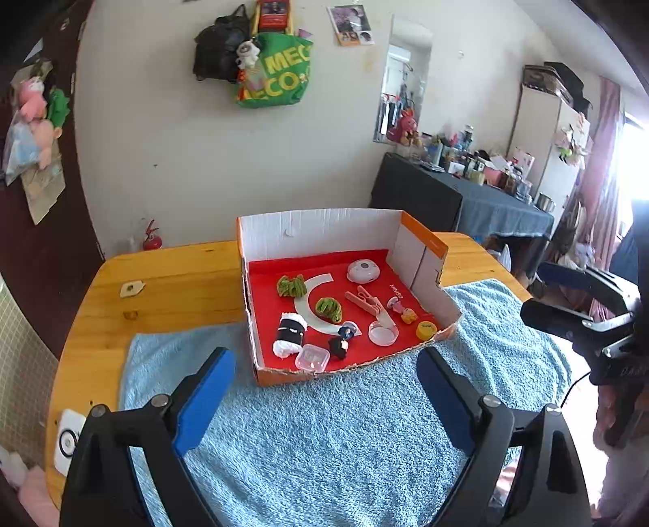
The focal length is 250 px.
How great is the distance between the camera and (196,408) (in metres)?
0.069

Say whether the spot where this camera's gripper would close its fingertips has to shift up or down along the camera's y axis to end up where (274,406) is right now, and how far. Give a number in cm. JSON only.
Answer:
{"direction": "down", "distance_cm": 11.3}

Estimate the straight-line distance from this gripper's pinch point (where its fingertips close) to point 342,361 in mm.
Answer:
183

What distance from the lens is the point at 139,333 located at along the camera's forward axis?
300 millimetres

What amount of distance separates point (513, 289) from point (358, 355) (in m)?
0.431

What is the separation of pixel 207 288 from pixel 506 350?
51.8cm

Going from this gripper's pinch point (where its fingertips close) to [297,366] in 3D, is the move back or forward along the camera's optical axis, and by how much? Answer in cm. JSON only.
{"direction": "forward", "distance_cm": 13.5}

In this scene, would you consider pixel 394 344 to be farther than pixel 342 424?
Yes

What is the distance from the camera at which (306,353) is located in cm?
28.0

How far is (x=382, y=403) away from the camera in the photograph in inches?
9.87

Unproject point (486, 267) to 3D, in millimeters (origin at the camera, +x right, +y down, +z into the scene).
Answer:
(408, -14, 510)

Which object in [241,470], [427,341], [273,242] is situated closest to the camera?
[241,470]

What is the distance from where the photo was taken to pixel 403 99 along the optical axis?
1197mm

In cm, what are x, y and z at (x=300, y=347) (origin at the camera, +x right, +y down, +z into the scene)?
(-2.3, 8.8, 28.5)

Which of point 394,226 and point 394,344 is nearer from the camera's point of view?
point 394,344

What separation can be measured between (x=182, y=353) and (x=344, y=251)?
31.5 centimetres

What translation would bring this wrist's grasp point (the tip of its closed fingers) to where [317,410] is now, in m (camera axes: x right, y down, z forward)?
(-0.003, 0.116, 0.113)

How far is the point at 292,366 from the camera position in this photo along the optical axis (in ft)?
0.917

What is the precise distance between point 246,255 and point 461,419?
375mm

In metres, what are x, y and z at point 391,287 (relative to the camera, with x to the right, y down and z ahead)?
(0.123, 0.025, 0.418)

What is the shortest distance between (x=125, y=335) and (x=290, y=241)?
1.046 feet

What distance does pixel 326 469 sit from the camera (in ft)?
0.623

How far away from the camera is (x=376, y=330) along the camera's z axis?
13.28 inches

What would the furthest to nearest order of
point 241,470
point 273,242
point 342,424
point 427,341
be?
point 273,242
point 427,341
point 342,424
point 241,470

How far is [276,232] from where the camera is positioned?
384 millimetres

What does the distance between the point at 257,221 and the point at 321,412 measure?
0.279m

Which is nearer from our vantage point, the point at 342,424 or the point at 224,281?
the point at 342,424
